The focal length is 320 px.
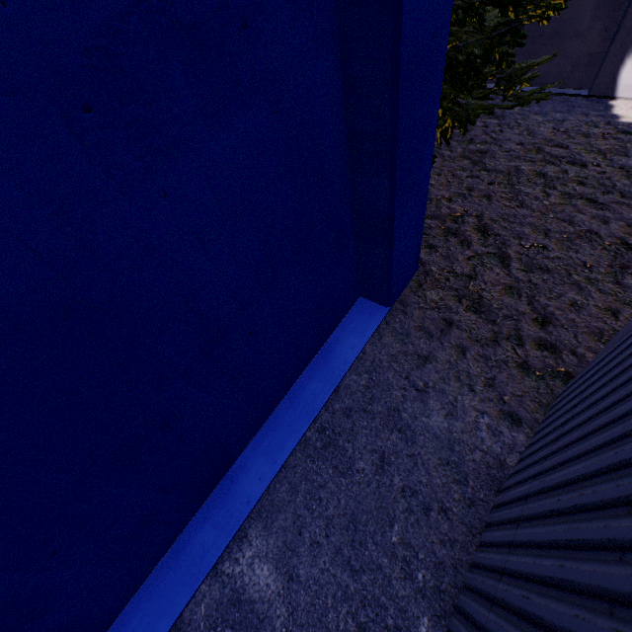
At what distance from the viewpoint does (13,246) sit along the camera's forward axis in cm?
138

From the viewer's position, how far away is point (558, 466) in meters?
2.13

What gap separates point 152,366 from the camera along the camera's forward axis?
7.36ft

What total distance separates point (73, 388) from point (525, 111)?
9783 millimetres

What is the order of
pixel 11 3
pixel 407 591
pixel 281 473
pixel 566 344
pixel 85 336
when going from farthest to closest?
pixel 566 344, pixel 281 473, pixel 407 591, pixel 85 336, pixel 11 3

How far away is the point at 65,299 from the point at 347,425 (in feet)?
10.3

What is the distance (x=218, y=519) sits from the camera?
137 inches

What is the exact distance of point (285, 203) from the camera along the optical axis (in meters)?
2.69

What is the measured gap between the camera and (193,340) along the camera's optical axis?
2.45 meters

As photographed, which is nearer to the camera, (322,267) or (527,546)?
(527,546)

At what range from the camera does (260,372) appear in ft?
11.3

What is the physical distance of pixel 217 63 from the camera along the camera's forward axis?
1.77 meters

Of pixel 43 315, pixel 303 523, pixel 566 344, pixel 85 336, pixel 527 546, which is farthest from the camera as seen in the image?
pixel 566 344

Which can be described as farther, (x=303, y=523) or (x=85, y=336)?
(x=303, y=523)

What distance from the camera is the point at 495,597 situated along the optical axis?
209cm

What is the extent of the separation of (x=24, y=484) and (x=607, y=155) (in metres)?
9.19

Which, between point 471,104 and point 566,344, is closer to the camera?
point 566,344

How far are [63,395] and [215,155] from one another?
169 cm

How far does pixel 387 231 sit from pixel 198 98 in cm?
235

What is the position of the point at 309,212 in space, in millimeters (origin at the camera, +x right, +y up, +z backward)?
(-61, 981, -3004)

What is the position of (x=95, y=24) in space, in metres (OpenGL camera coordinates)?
(-0.91, 1.21, -1.31)

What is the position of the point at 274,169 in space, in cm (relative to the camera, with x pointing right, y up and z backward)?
(-32, 112, -242)

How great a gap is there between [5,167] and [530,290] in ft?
17.8
